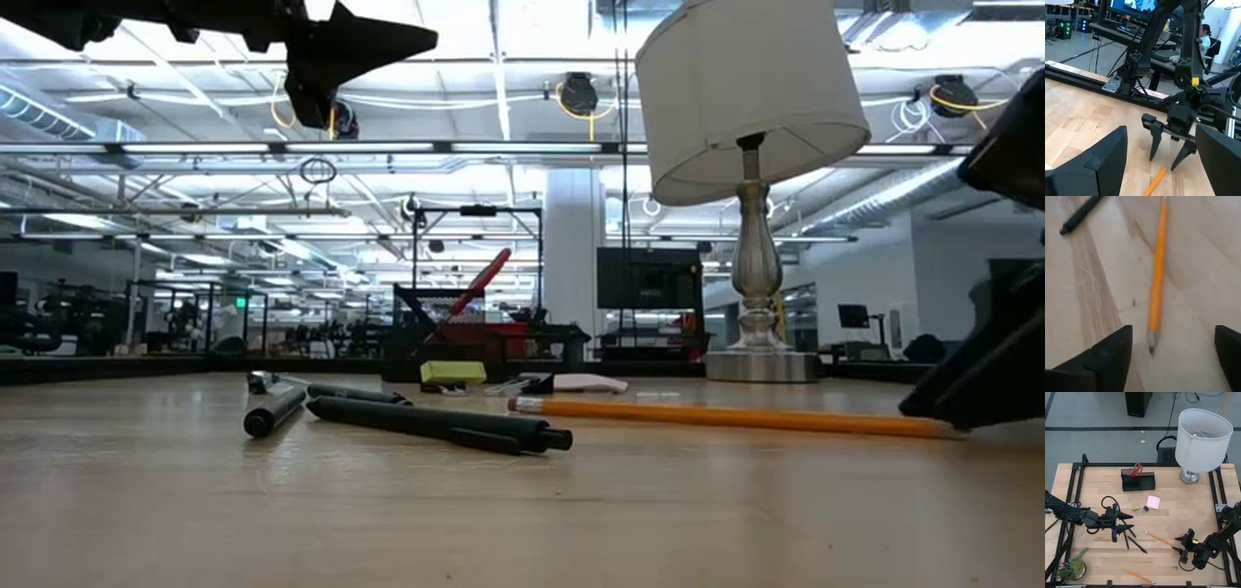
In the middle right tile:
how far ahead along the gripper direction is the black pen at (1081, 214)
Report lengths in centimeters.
12.8 cm or so.

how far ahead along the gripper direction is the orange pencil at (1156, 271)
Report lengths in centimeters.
5.0 cm or so.

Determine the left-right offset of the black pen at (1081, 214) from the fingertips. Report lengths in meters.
Maybe 0.093 m to the left.

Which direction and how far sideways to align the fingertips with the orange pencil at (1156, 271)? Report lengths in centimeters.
Around 1.0 cm to the left.

